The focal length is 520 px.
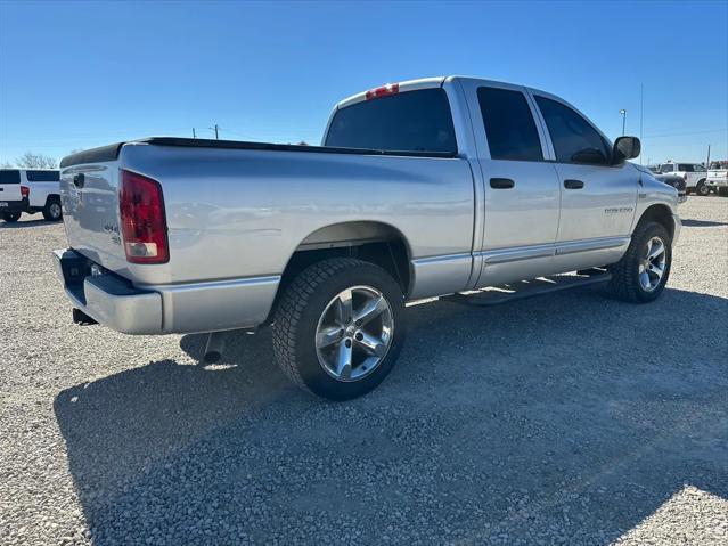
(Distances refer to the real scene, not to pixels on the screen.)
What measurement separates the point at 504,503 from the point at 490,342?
6.98 feet

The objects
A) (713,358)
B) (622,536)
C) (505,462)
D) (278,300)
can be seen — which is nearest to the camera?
(622,536)

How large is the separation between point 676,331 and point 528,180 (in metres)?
2.03

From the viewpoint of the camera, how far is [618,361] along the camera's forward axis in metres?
3.88

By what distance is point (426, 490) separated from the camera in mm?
2356

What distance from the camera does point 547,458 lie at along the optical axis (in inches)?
103

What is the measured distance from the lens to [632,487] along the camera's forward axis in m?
2.38

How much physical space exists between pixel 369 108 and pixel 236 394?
8.70 ft

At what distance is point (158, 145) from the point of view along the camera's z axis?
2.50 metres

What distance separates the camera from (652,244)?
5.55 m

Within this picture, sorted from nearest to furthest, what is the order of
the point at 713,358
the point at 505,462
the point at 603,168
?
the point at 505,462 < the point at 713,358 < the point at 603,168

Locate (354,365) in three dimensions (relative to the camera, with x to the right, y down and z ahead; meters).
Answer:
(-0.06, 0.60, 3.39)

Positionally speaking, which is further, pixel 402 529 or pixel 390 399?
pixel 390 399

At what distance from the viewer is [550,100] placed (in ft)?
14.8

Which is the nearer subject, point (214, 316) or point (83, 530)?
point (83, 530)

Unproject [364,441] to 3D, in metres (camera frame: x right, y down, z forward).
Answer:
(0.00, 0.90, 2.77)

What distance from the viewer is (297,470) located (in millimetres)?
2521

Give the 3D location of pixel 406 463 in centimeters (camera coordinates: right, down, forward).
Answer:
(21, 94, 256)

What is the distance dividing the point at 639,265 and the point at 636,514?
370 centimetres

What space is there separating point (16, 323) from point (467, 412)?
14.6 feet

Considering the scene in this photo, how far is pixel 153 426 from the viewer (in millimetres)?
2942

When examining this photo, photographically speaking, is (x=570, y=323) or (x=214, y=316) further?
(x=570, y=323)

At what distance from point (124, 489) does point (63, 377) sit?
5.48 ft
